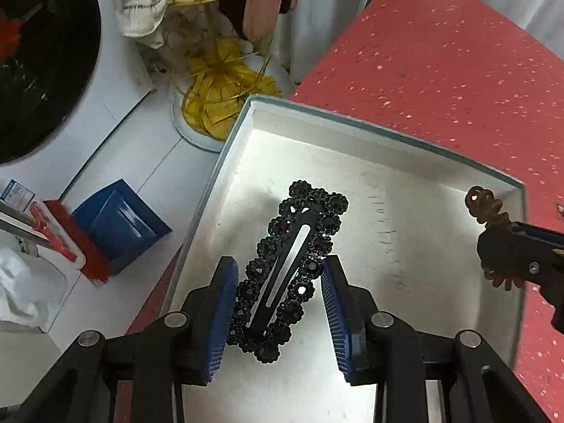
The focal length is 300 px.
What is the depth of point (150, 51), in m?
0.845
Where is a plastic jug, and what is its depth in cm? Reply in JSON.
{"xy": [41, 272], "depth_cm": 57.8}
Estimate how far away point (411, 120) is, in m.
0.224
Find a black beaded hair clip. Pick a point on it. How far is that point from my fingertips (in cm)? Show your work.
Where the fingertips would meet: at (279, 266), depth: about 13.1 cm
Black beaded hair clip: at (317, 209), depth: about 12.9 cm
Forward = object depth - fingertip depth = 12.9 - 13.1 = -0.2 cm
Right of the fingertips: about 1.7 cm
Down from the fingertips: about -2.6 cm
Total distance = sqrt(forward^2 + right^2 + down^2) = sqrt((-0.2)^2 + 1.7^2 + (-2.6)^2) = 3.1 cm
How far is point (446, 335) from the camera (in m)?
0.156
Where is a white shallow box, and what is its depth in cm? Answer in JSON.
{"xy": [288, 419], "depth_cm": 13.6}
